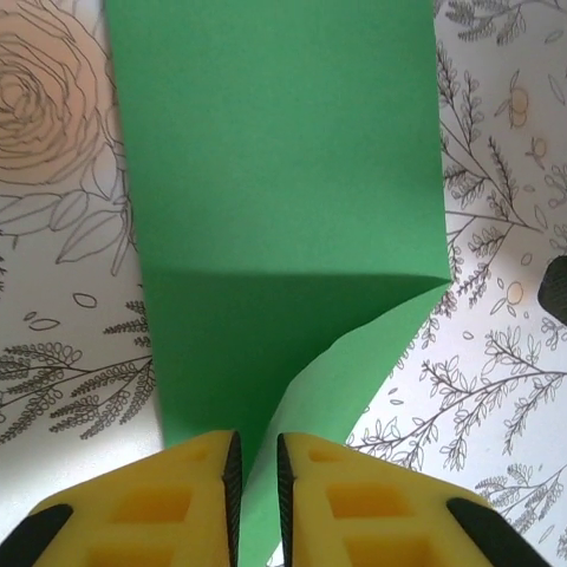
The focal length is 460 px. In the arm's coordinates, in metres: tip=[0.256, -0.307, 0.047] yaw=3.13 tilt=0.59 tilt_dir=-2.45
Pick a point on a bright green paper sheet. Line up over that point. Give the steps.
Bright green paper sheet: pixel (282, 117)
Going straight down, the gripper lands at: (205, 406)
Offset right in the picture ≈ 0.023 m
Offset up in the picture ≈ 0.076 m
Picture right, in the arm's axes = (cos(yaw), sin(yaw)) = (cos(3.13), sin(3.13)) = (-1.000, 0.012)
Picture up, in the arm's axes = (-sin(yaw), cos(yaw)) = (-0.012, -1.000)
Move = offset right × picture right + offset up × picture up = 0.023 × (-1.000, 0.012) + 0.076 × (-0.012, -1.000) = (-0.024, -0.076) m
New position = tip + move = (0.256, -0.307) + (-0.024, -0.076) = (0.232, -0.383) m
Length of the move = √((-0.024)² + (-0.076)²) = 0.080 m
Lined up already (within 0.02 m)? 0.080 ≥ 0.02, so no
